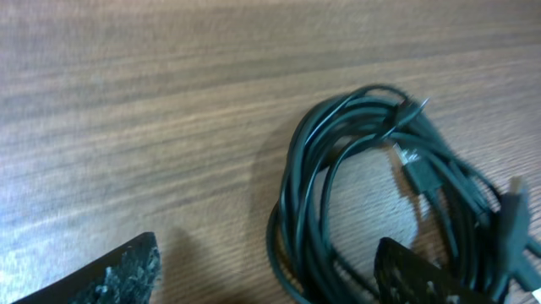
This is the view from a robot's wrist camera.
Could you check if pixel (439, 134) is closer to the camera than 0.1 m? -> No.
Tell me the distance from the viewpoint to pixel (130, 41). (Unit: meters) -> Depth: 0.138 m.
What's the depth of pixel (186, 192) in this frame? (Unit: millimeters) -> 118 mm from the camera.
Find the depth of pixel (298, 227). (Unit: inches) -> Its depth is about 4.2 in.
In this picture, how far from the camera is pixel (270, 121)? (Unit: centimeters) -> Roughly 14.0 cm.
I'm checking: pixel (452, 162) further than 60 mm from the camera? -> Yes.
